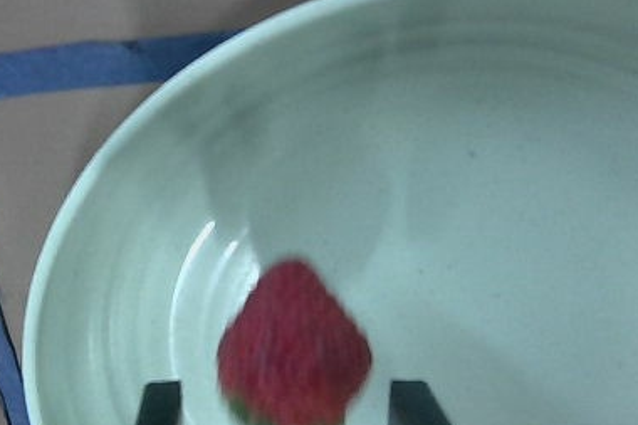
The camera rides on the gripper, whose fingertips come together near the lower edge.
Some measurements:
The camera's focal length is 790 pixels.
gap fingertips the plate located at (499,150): 7 centimeters
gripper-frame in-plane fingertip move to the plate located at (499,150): right: 4 centimeters, then up: 5 centimeters
